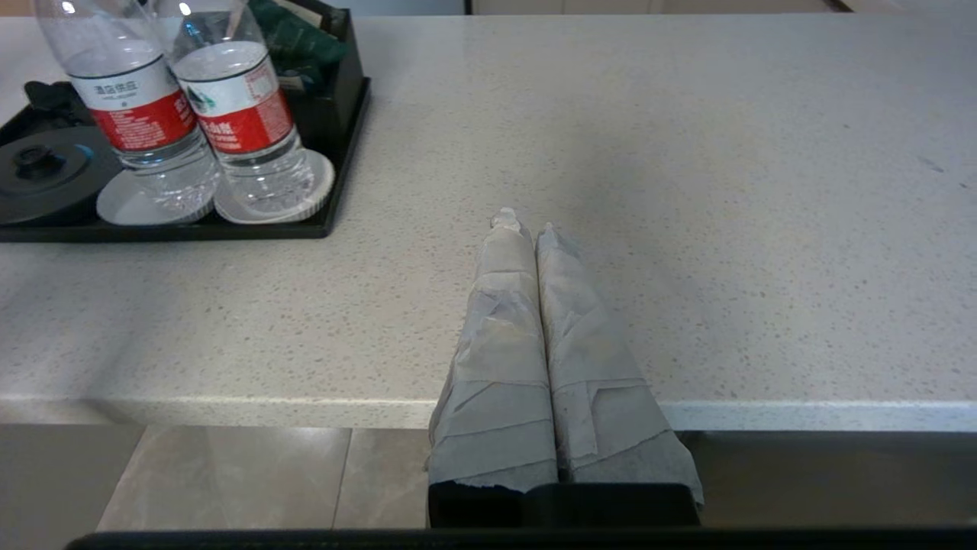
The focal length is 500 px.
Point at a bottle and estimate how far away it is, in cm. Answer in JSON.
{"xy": [211, 37], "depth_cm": 29.8}
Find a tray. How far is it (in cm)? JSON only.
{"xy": [211, 230], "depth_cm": 35.6}
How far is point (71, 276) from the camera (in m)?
0.326
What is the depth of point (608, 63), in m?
0.532
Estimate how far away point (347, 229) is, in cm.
36.0
